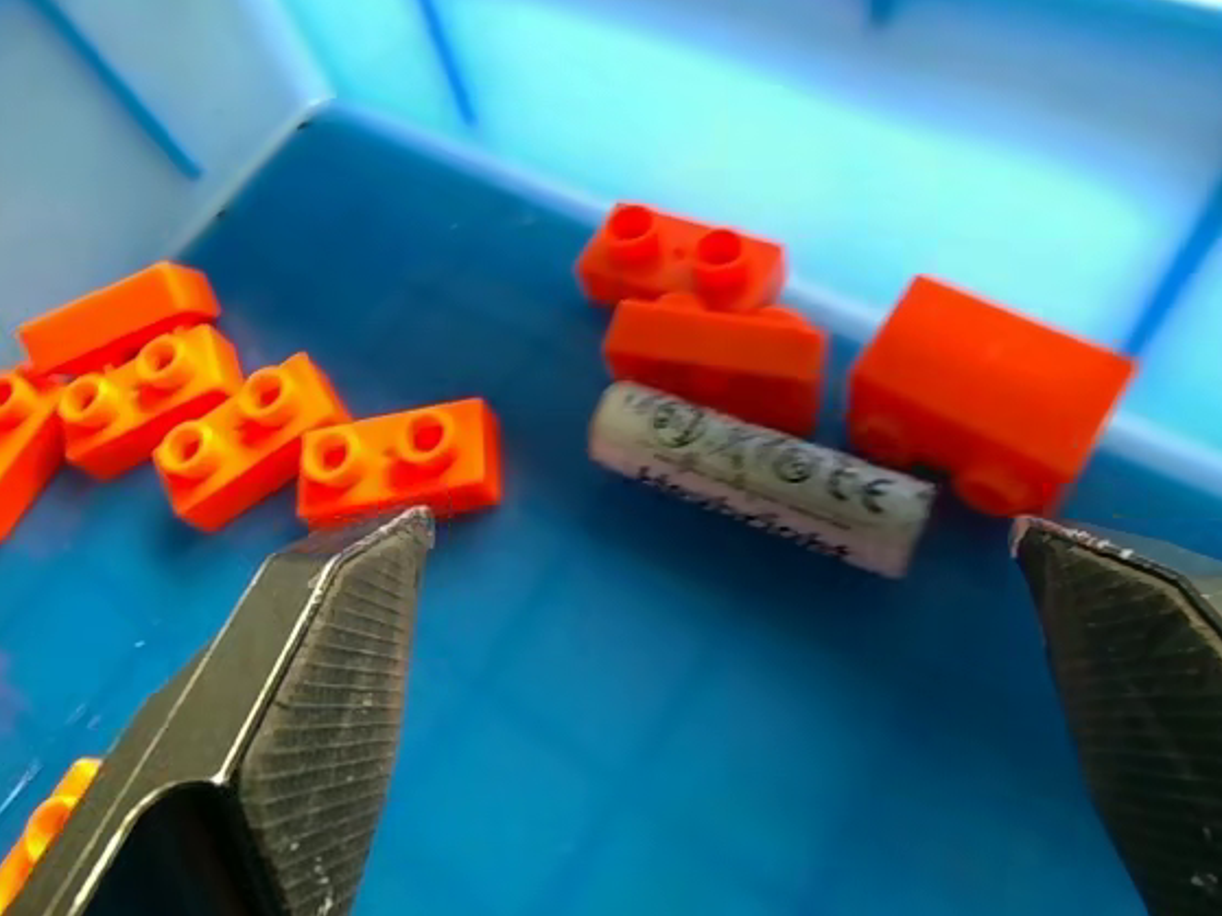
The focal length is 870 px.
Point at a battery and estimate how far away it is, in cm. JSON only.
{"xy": [823, 499], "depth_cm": 12.3}
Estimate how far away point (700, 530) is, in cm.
13.8
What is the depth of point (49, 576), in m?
0.160
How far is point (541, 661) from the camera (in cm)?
13.3
